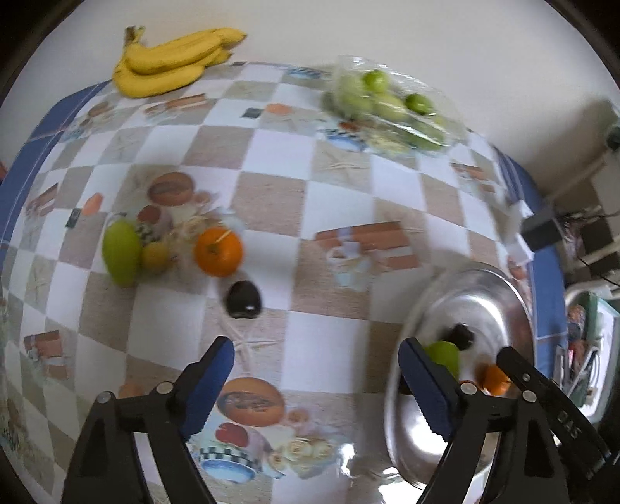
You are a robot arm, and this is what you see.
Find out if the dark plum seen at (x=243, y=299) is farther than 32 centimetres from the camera no
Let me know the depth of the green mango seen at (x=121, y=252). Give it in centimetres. ~13.5 centimetres
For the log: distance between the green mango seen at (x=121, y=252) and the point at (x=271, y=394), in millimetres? ~157 millimetres
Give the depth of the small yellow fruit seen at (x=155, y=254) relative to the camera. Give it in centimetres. ~15.3 centimetres
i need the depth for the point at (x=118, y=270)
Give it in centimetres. ~13.5 centimetres
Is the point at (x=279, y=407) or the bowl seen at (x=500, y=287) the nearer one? the point at (x=279, y=407)
